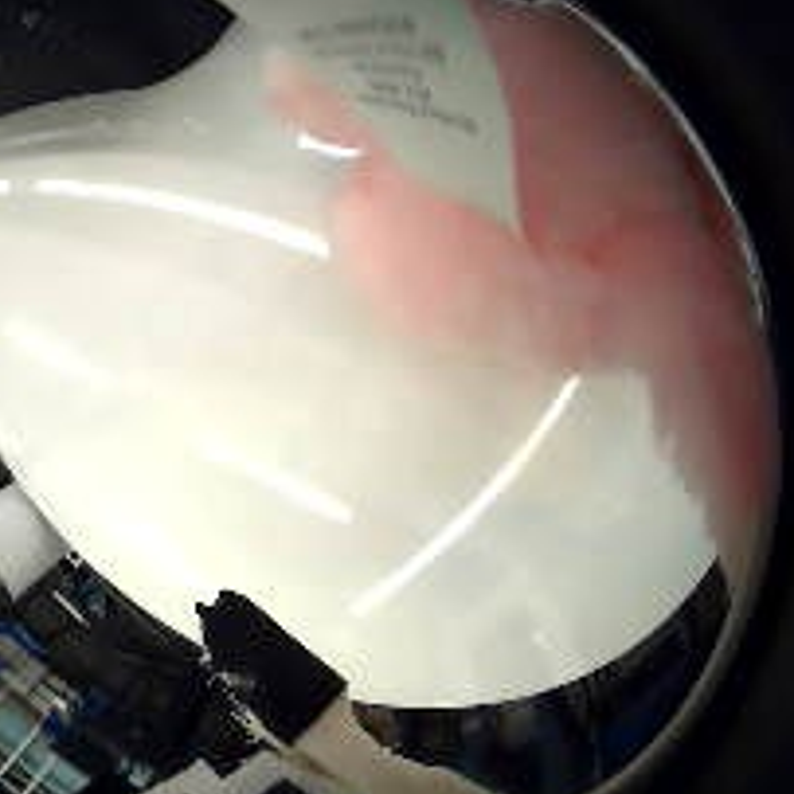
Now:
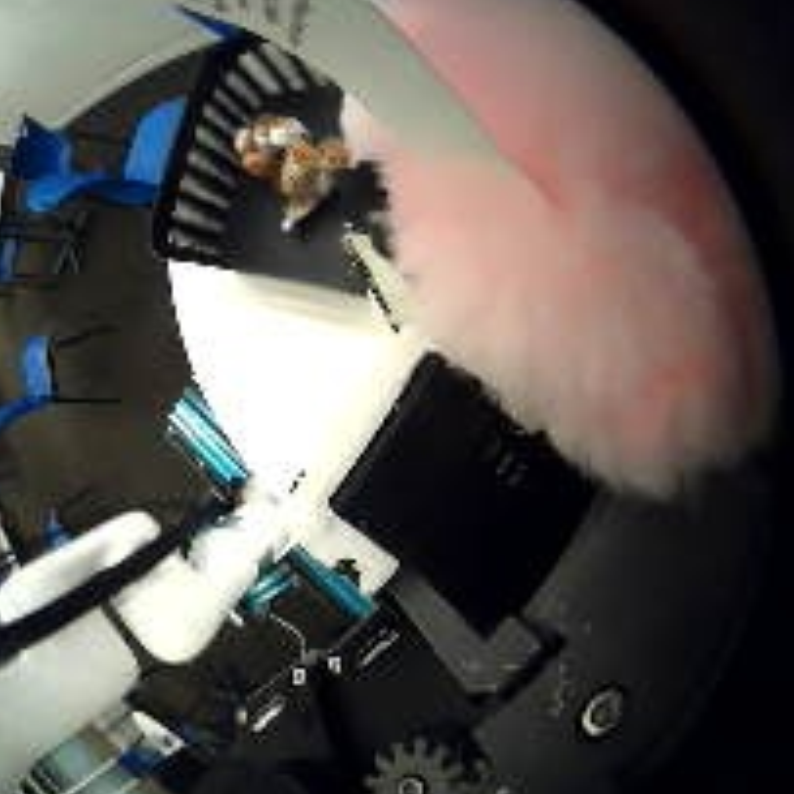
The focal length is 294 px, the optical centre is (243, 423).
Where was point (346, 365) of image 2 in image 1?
[79, 232]
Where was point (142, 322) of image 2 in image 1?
hidden
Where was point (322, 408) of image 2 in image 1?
[45, 332]
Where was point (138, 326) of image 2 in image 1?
hidden
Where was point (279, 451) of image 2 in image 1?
[7, 416]
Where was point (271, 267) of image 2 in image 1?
[22, 98]
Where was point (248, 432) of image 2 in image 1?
out of view
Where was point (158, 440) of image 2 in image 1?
hidden
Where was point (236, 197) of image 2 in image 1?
out of view
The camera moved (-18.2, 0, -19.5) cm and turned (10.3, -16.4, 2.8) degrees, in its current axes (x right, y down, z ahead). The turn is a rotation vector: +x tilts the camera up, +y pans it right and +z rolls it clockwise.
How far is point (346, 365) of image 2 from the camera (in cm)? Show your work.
In image 1: (79, 232)
Lens distortion: too large to triangulate
Depth ~ 36.1 cm
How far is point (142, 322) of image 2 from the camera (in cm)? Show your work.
In image 1: hidden, so can't triangulate
Depth ~ 176.3 cm
